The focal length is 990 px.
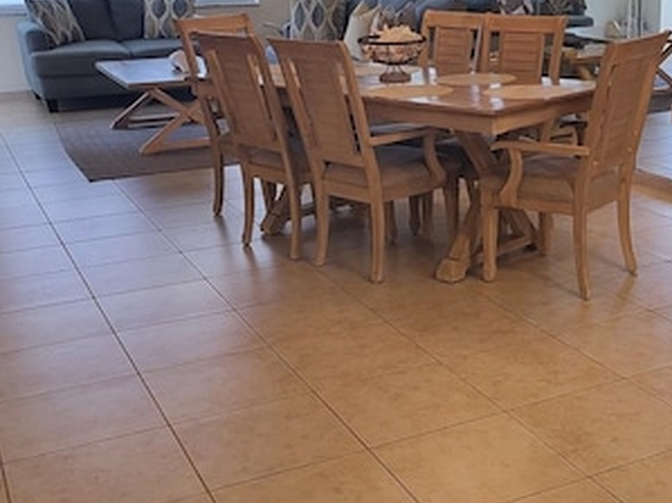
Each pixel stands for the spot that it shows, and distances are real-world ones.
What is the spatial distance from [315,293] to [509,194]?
838 millimetres

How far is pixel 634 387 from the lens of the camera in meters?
2.87

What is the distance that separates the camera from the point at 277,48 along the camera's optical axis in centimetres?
384

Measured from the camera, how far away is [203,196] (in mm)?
5463

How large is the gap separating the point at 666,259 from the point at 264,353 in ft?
5.82

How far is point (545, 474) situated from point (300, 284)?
175 centimetres

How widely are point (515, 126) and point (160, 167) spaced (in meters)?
3.05

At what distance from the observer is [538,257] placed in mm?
4153

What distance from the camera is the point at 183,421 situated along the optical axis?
2.90m

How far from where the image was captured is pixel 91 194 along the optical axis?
18.5ft

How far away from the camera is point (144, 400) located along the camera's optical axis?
3052mm

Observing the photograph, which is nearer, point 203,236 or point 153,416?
point 153,416

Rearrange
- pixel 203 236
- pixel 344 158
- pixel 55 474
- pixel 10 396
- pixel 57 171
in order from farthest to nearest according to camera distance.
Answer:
pixel 57 171
pixel 203 236
pixel 344 158
pixel 10 396
pixel 55 474

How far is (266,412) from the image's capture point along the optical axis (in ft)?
9.56

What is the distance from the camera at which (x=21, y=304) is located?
3962 mm

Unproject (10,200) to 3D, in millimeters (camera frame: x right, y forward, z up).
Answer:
(-1686, 5564, 255)

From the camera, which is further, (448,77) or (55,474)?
(448,77)

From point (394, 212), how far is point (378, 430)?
2.32 m

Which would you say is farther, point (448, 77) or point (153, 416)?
point (448, 77)

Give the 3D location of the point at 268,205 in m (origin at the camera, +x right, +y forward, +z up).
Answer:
(-0.30, 4.74, 0.21)

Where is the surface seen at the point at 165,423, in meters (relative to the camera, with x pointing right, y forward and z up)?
(-0.48, 2.90, -0.49)

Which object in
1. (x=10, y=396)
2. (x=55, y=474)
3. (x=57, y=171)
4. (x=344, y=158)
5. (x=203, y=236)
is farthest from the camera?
(x=57, y=171)

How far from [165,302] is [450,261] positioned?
43.4 inches
